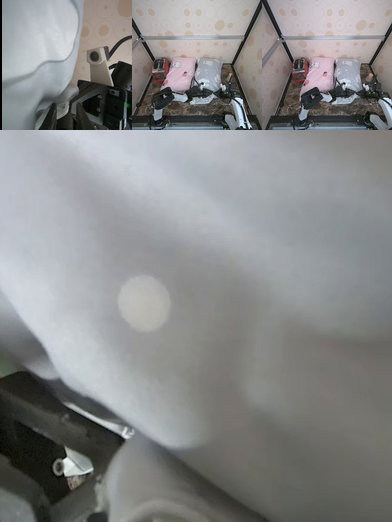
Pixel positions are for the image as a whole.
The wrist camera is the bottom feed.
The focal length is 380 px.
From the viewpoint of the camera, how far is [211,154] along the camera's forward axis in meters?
0.06

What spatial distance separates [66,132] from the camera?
70mm

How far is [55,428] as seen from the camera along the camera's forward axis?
4.97 inches

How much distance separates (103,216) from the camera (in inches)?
2.87

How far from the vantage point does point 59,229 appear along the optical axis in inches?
3.04

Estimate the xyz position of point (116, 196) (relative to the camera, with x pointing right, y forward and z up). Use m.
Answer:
(-0.015, 0.071, 0.023)

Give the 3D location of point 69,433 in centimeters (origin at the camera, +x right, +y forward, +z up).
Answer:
(-4.3, 12.2, -3.4)

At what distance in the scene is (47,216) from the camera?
3.07 inches

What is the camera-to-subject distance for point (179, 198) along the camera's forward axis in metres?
0.07

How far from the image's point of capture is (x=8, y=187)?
0.268 feet
